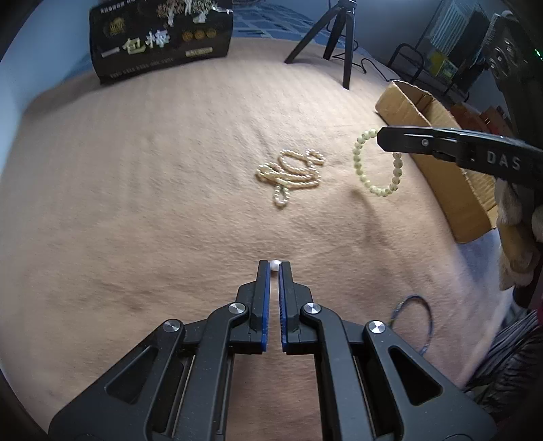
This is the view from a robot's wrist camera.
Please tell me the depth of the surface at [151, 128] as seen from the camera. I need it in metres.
Maybe 0.185 m.
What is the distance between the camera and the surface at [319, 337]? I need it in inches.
Its depth is about 2.6 in.
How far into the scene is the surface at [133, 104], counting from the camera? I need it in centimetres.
19.9 cm or so.
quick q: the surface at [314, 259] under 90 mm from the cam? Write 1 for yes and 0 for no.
0
